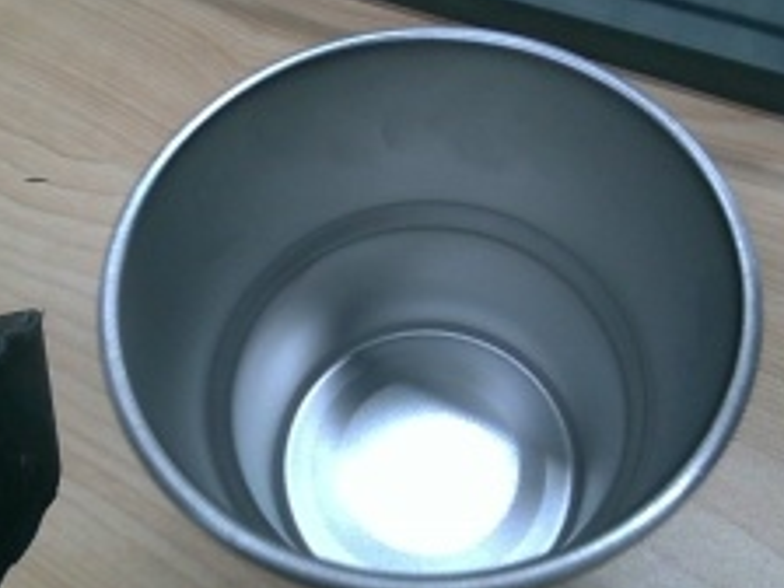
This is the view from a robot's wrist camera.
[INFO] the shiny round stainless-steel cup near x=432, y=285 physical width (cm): 8
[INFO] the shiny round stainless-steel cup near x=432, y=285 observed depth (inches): 6
